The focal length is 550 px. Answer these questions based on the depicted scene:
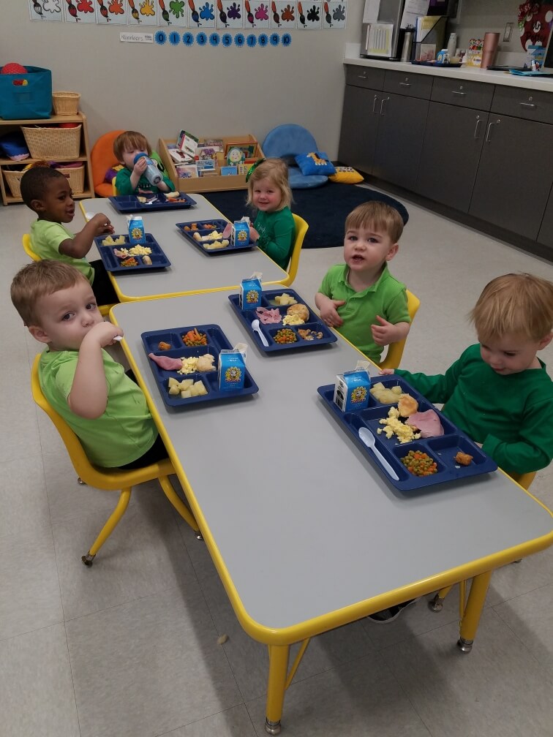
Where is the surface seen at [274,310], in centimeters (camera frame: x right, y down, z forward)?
(-1, -17, 157)

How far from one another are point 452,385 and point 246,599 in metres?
0.83

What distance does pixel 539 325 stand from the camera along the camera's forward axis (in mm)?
1146

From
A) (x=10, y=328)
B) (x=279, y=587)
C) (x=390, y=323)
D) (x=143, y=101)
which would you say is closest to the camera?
(x=279, y=587)

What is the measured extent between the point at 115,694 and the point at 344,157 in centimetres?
536

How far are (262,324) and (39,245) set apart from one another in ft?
3.53

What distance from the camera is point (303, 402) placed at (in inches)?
48.9

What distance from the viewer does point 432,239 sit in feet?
13.5

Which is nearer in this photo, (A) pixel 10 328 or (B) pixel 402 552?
(B) pixel 402 552

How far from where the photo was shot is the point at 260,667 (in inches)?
52.3

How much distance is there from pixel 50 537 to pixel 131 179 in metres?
1.82

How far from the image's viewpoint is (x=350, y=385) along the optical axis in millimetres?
1160

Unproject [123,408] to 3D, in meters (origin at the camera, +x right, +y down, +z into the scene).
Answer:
(-0.36, 0.09, 1.30)

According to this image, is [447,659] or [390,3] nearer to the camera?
[447,659]

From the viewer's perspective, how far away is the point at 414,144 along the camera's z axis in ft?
15.3

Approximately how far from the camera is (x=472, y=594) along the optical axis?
1.27 meters

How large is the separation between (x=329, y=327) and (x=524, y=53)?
152 inches

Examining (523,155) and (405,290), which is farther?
(523,155)

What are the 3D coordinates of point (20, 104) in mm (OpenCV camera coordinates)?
(-1880, -1940, 4074)

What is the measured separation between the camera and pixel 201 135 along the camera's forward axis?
5.10 meters

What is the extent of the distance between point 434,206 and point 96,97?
297 centimetres

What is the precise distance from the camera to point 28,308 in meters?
1.18

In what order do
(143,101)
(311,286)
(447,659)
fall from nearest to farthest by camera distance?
(447,659) → (311,286) → (143,101)
